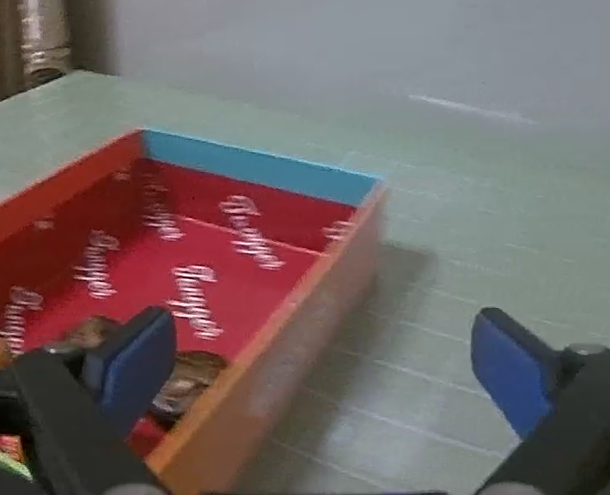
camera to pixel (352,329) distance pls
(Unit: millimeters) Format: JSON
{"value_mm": 318}
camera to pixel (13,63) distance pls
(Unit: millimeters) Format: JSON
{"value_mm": 714}
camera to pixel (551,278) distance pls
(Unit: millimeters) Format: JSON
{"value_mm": 351}
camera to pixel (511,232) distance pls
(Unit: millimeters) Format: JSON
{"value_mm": 397}
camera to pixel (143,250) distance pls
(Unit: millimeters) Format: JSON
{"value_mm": 370}
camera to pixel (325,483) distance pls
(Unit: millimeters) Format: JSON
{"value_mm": 237}
